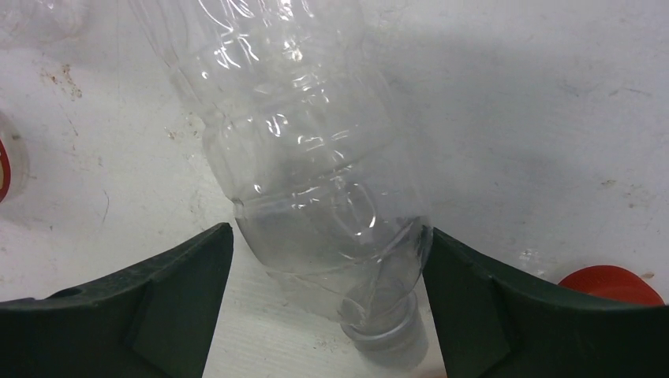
Operator: To make the centring error on the red cap at (611, 283) worse, should the camera be rotated right or left?
Robot: left
Operator: After swapping the positions of the red cap at (611, 283) and the white cap at (386, 335) in an editor, which side of the white cap at (386, 335) is the red cap at (611, 283) on, right or left?
Robot: left
